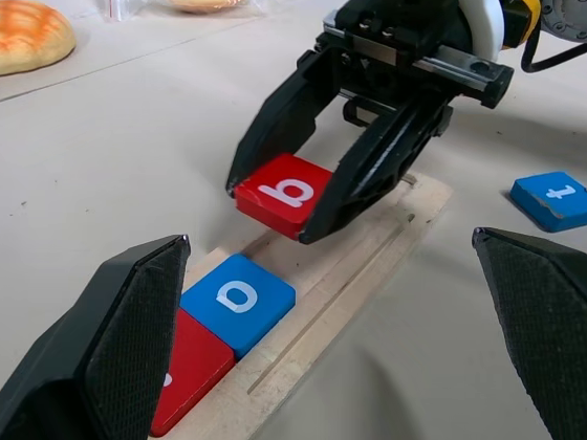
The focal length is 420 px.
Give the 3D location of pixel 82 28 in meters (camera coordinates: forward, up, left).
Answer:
(0.382, 0.179, 0.197)

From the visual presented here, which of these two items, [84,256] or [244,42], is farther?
[244,42]

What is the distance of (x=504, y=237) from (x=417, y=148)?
6.7 centimetres

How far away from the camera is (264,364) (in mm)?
126

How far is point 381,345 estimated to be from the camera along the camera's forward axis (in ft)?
0.45

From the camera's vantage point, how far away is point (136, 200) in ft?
0.62

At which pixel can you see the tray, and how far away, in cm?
(360,276), 15.9 cm

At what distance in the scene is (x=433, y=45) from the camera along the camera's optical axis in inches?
5.83

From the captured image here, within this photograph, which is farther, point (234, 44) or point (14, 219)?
point (234, 44)

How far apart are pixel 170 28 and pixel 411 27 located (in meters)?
0.30

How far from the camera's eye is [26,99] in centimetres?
26.7

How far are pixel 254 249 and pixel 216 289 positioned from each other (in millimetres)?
29

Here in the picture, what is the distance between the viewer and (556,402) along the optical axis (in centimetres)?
7.1

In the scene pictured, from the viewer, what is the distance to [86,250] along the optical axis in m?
0.16

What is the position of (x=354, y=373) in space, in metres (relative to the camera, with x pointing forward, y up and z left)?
(0.129, -0.049, -0.019)

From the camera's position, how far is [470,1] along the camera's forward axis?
151 millimetres

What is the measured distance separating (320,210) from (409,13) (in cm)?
8.0
